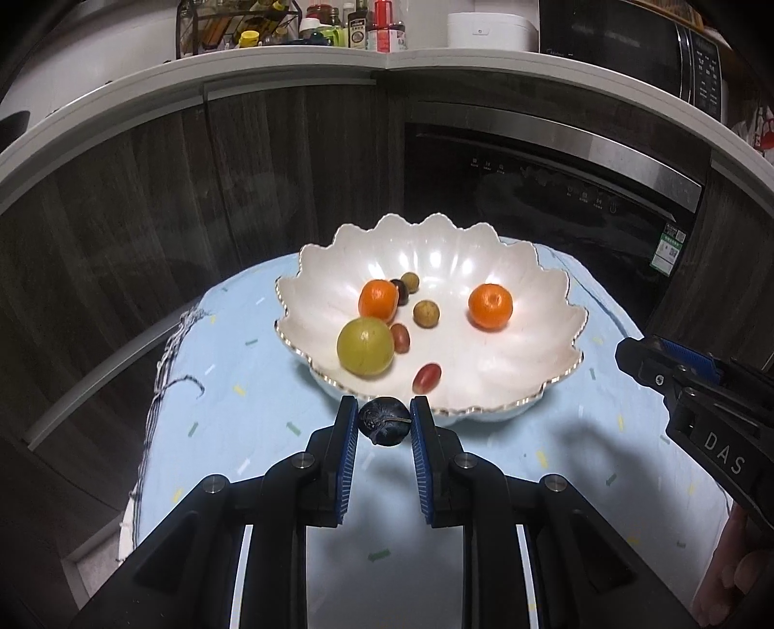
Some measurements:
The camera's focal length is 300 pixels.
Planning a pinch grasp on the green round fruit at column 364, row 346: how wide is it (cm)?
4.6 centimeters
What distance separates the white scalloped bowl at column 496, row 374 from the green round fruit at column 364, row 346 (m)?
0.121 meters
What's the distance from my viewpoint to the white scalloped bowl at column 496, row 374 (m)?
0.252 meters
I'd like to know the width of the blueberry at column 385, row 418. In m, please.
0.021 meters
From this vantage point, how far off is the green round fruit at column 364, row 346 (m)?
0.230 meters
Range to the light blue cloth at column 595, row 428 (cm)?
20.6 centimeters
